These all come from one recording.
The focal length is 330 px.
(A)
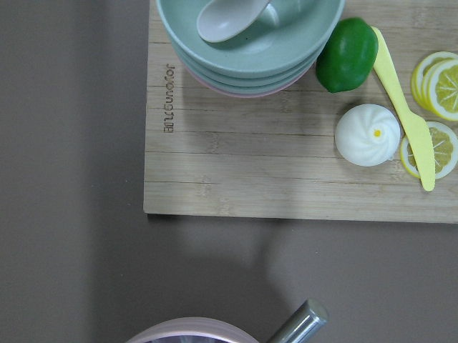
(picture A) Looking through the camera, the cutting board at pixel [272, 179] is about 34 centimeters away.
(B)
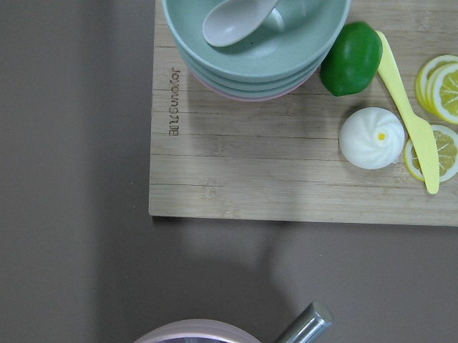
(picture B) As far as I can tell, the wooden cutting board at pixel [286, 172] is 34 centimeters from the camera.
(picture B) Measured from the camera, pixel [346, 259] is 35 centimeters away.
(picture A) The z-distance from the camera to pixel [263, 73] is 23 centimeters.
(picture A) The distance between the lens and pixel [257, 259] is 35 centimeters.
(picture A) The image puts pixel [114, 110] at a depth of 35 centimeters.
